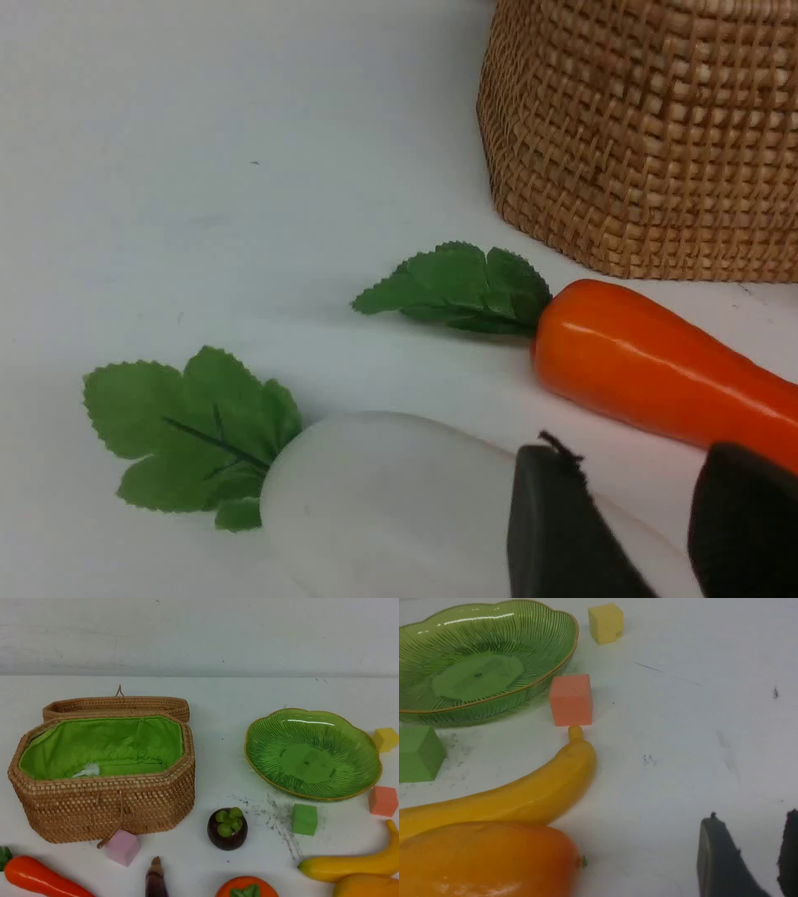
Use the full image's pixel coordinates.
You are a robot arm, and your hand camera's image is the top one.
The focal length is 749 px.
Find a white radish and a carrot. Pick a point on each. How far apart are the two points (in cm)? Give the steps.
White radish: at (377, 491), depth ≈ 23.0 cm
Carrot: at (677, 381), depth ≈ 24.7 cm
Difference in the image plane ≈ 10.3 cm
Depth difference = 24.7 - 23.0 = 1.7 cm
Distance = √(difference in the image plane² + depth difference²) = √(10.3² + 1.7²) = 10.4 cm
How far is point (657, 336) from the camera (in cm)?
25.0
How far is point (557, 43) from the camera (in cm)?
28.8
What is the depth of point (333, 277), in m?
0.311
